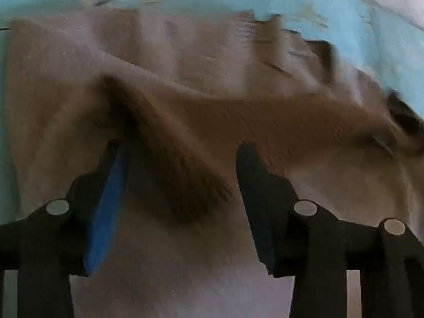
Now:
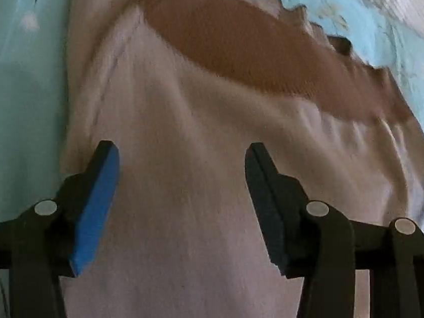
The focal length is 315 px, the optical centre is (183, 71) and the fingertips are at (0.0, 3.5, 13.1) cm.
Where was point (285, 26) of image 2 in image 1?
[260, 44]
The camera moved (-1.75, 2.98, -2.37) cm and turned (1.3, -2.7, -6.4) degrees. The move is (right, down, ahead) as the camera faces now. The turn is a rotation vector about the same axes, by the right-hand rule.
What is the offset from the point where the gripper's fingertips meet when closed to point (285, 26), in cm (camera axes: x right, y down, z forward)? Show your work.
In image 1: (260, 44)
Lens distortion: small
Without the rotation = (260, 44) rotated by (-1.3, 2.7, 6.4) degrees = (278, 61)
Parallax in y = 61 − 26 = 35 px
Pixels from centre = 61 − 71 = -10 px
Depth = (focal length × move down − pixels from centre × move ahead) ÷ parallax = (315 × 2.98 − (-10) × (-2.37)) ÷ 35 = (938.7 − 23.7) ÷ 35 = 915 ÷ 35 = 26.1 cm
Right of the camera ≈ 8.8 cm
Down from the camera ≈ -3.9 cm
From the fingertips = (right, down, depth) − fingertips = (8.8, -3.9, 26.1) − (0.0, 3.5, 13.1) = (8.8, -7.4, 13.0) cm
Between the fingers? no
